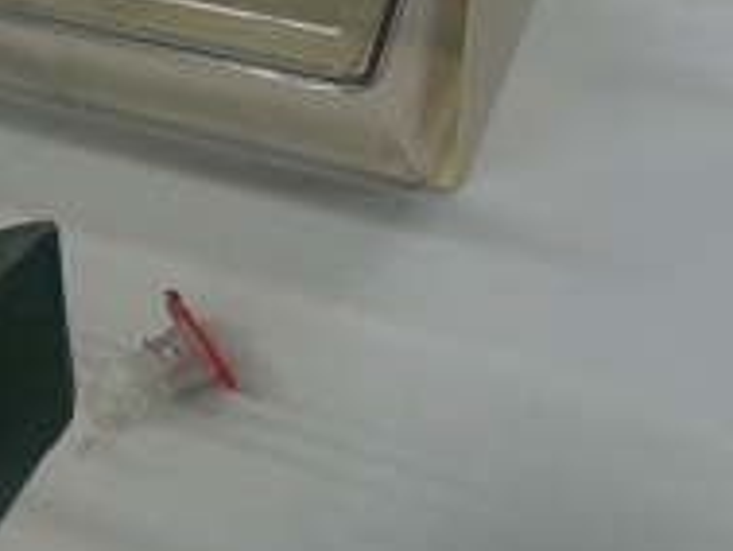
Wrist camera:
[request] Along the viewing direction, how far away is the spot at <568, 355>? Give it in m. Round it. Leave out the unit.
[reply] 0.21
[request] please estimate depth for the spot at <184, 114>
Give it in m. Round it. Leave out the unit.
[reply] 0.26
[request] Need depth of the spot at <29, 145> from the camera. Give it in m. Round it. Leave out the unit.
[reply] 0.26
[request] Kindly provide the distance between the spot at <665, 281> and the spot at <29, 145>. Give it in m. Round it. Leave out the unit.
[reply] 0.19
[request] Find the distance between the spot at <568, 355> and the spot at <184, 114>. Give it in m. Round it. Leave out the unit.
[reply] 0.14
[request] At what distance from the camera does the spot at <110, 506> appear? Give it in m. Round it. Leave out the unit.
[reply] 0.20
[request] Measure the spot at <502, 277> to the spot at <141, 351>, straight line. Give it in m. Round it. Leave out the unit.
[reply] 0.09
